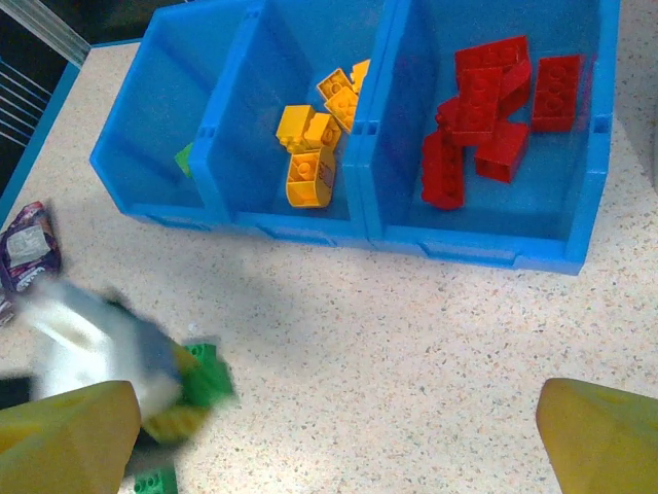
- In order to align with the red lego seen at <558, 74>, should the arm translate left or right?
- Right.
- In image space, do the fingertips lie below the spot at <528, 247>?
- Yes.
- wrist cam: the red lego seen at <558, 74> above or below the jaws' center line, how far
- Up by 5.7 cm.
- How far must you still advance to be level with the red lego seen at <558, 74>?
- About 30.8 cm.
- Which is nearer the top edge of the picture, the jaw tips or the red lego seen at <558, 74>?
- The red lego seen at <558, 74>.
